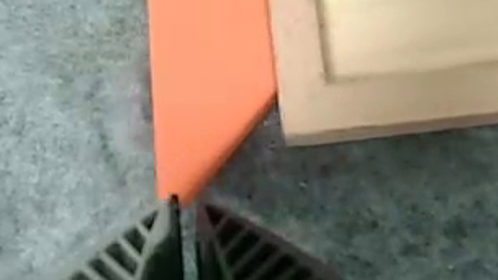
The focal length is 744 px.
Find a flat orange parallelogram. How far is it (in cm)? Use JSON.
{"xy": [210, 59], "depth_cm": 13.9}
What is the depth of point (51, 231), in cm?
14.4
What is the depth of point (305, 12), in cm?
14.0
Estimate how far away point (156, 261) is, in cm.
10.9
